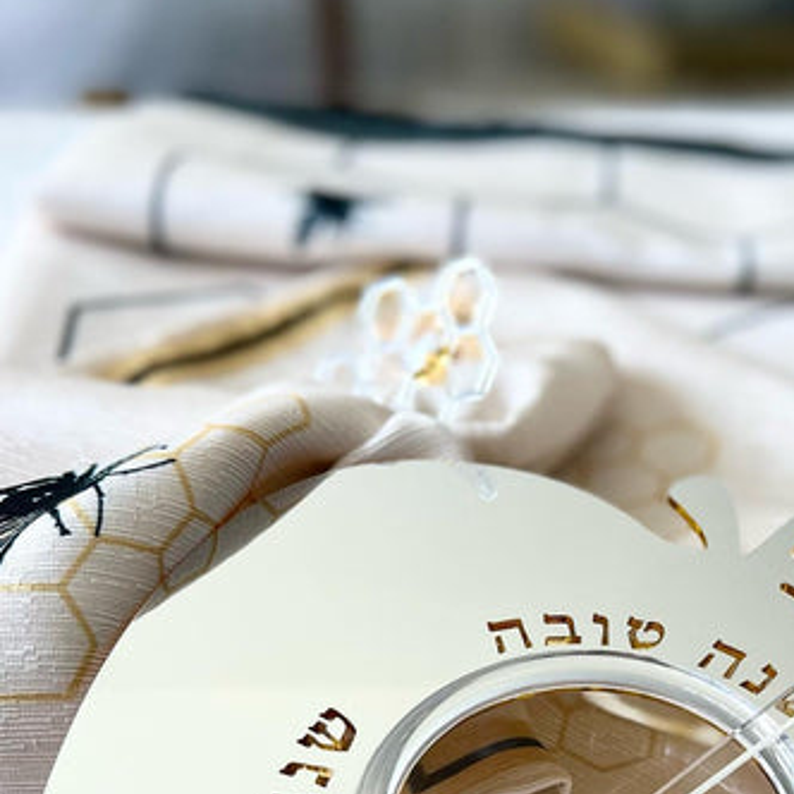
What's the depth to the flower shaped acrylic topper?
Answer:
56.1 centimeters
In this image, is the flower shaped acrylic topper narrower than 6.7 centimeters?
Answer:
yes
The clear plastic stick seen at column 759, row 730 is how far from the camera?
Answer:
42.5 centimeters
